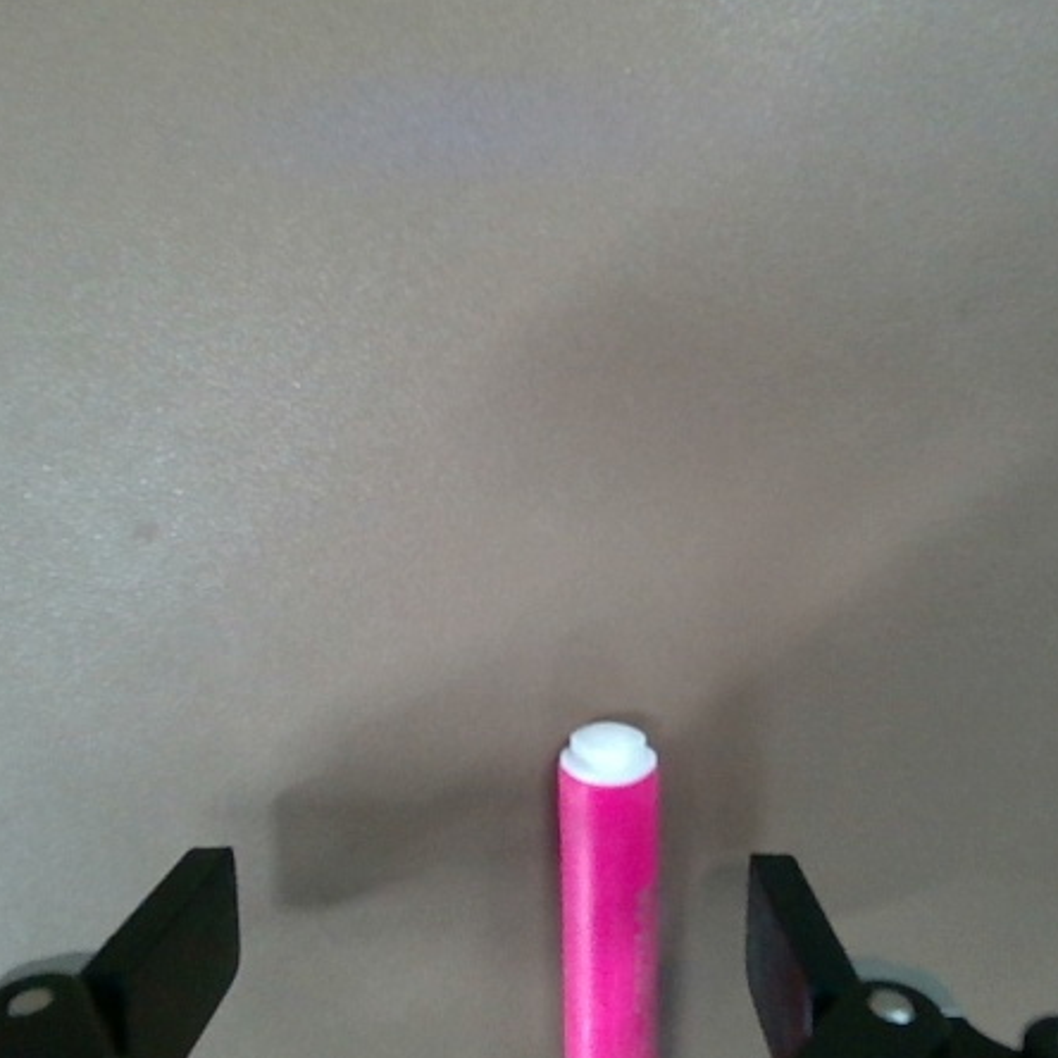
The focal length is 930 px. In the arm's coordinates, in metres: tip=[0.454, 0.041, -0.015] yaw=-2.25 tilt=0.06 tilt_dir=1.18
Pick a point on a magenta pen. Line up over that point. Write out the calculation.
Magenta pen: pixel (606, 923)
Spot straight below the gripper: (502, 880)
Gap right in the picture ≈ 0.018 m
Gap up in the picture ≈ -0.001 m
Picture right, in the arm's axes = (cos(yaw), sin(yaw)) = (cos(-2.25), sin(-2.25)) = (-0.628, -0.778)
Picture up, in the arm's axes = (-sin(yaw), cos(yaw)) = (0.778, -0.628)
Move = gap right × picture right + gap up × picture up = 0.018 × (-0.628, -0.778) + (-0.001) × (0.778, -0.628) = (-0.012, -0.013) m
New position = tip + move = (0.454, 0.041) + (-0.012, -0.013) = (0.442, 0.028) m
Length of the move = √((-0.012)² + (-0.013)²) = 0.018 m
Lined up before moving (within 0.02 m)? 0.018 < 0.02, so yes
